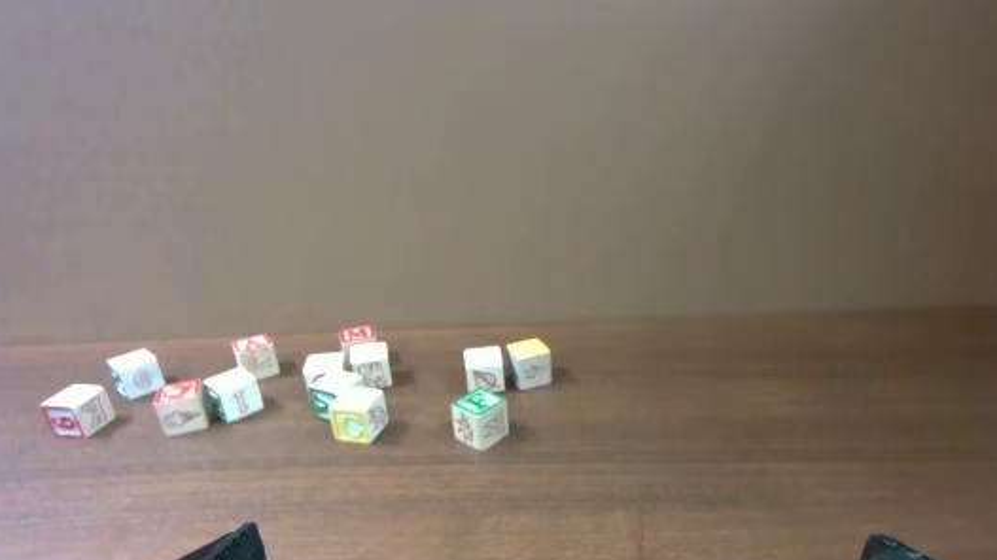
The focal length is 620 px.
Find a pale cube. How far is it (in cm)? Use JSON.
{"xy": [180, 407], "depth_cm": 46.2}
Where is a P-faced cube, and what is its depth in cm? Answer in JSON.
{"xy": [80, 413], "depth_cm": 46.1}
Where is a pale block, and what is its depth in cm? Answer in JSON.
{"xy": [135, 367], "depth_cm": 51.2}
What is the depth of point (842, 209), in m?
0.601
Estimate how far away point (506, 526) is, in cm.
36.9
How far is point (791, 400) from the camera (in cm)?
49.2
